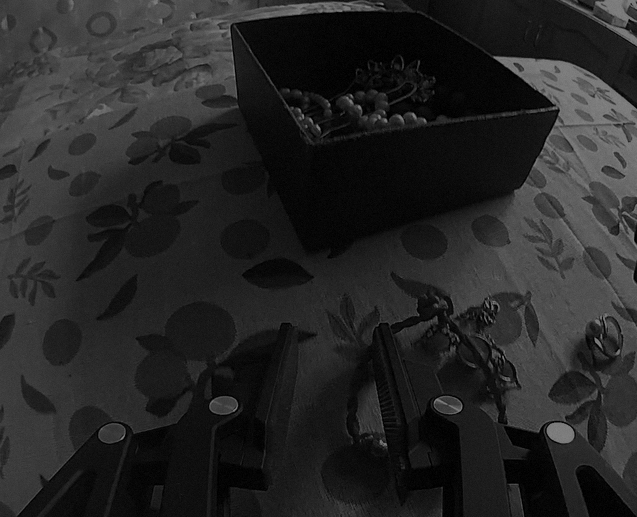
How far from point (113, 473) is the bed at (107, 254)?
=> ~11.8 cm
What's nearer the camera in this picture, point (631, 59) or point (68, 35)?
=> point (631, 59)
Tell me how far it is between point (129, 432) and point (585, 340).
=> ~17.3 cm
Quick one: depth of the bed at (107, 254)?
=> ~15.2 cm
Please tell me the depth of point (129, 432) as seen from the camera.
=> ~7.0 cm
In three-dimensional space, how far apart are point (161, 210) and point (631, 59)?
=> ~139.9 cm
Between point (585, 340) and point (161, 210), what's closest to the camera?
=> point (585, 340)
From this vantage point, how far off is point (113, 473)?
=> ~5.7 cm
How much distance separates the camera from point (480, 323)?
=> ~13.9 cm
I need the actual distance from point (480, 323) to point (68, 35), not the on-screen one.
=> ~213.0 cm
